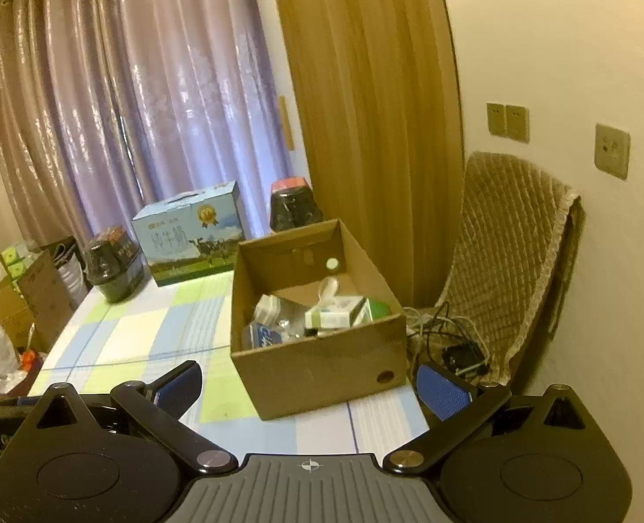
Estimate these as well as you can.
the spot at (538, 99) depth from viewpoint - 57.1 cm
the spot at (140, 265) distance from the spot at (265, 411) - 68.1 cm
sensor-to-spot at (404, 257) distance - 111.8 cm
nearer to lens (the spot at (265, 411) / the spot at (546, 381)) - The spot at (265, 411)
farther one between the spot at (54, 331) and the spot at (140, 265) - The spot at (54, 331)
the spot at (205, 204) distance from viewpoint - 74.4 cm
